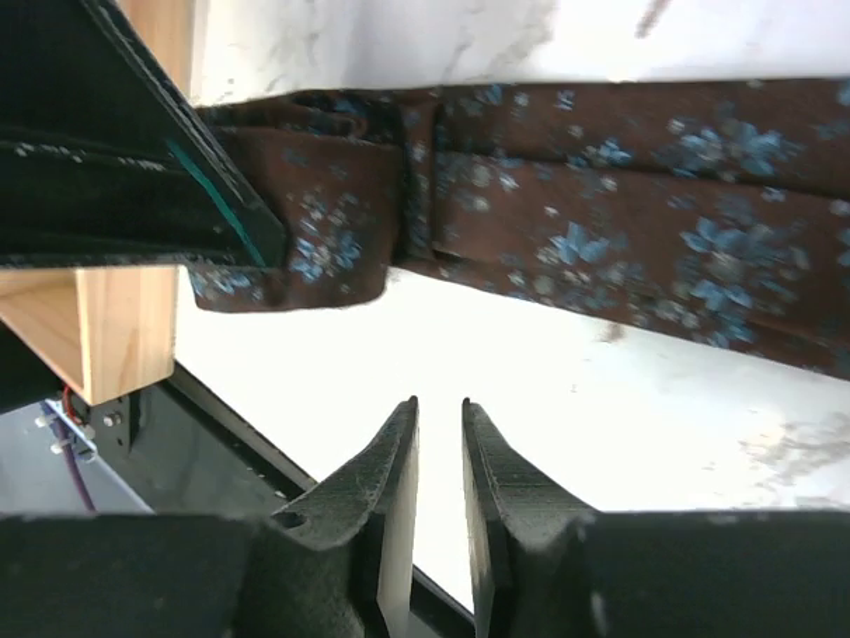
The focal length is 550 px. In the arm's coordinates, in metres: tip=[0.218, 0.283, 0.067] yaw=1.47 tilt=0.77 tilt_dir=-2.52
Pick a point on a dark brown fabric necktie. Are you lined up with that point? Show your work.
Dark brown fabric necktie: pixel (718, 213)
Spot straight below the gripper: (528, 354)
Offset right in the image ≈ 0.057 m
Offset up in the image ≈ 0.052 m
Image right, in the arm's axes = (cos(yaw), sin(yaw)) = (cos(1.47), sin(1.47)) = (0.101, 0.995)
Image up, in the arm's axes = (-sin(yaw), cos(yaw)) = (-0.995, 0.101)
Move = offset right × image right + offset up × image up = 0.057 × (0.101, 0.995) + 0.052 × (-0.995, 0.101) = (-0.046, 0.062) m
Target = tip + move = (0.218, 0.283) + (-0.046, 0.062) = (0.172, 0.345) m
Length of the move = √((-0.046)² + 0.062²) = 0.077 m
Lined up (within 0.02 m)? 0.077 ≥ 0.02, so no
